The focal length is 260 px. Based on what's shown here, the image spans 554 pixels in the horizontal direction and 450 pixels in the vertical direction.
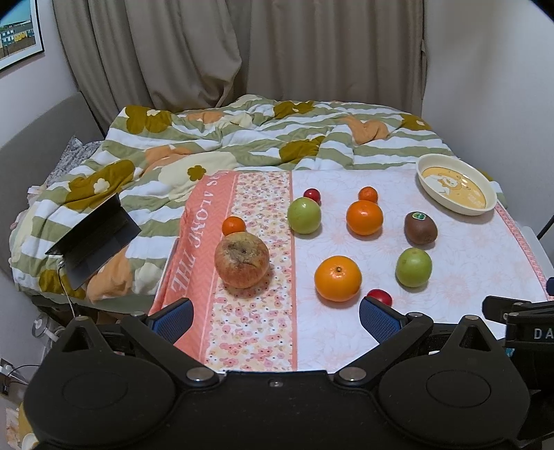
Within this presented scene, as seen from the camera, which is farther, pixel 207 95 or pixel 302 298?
pixel 207 95

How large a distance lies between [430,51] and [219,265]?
158.5cm

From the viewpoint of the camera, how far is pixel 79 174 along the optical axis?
2.695 feet

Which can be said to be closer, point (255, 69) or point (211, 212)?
point (211, 212)

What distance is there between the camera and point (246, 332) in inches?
11.84

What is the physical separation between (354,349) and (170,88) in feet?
5.055

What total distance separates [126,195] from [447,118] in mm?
1557

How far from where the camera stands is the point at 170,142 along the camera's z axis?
38.70 inches

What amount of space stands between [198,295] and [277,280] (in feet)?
0.361

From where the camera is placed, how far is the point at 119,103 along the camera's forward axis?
1.238 m

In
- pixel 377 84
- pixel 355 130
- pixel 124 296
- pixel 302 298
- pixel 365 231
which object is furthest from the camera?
pixel 377 84

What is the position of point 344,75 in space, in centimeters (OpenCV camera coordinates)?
(40.9, -100.5, 128.7)

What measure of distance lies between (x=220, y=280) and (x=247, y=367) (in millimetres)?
133

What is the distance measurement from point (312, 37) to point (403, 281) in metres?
1.456

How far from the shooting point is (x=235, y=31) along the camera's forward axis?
1045 millimetres

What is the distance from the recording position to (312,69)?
1.274 metres

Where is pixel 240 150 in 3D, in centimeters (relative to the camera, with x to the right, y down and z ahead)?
(-13.9, -35.8, 96.1)

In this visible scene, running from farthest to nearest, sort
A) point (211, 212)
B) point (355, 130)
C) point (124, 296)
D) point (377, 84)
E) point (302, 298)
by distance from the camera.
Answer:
point (377, 84) > point (355, 130) > point (124, 296) > point (211, 212) > point (302, 298)

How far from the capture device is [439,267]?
1.111ft

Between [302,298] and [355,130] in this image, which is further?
[355,130]

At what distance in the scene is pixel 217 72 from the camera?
1.147 m

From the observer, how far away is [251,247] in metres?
0.324

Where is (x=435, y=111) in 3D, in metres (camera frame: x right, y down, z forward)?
(0.906, -0.747, 1.135)
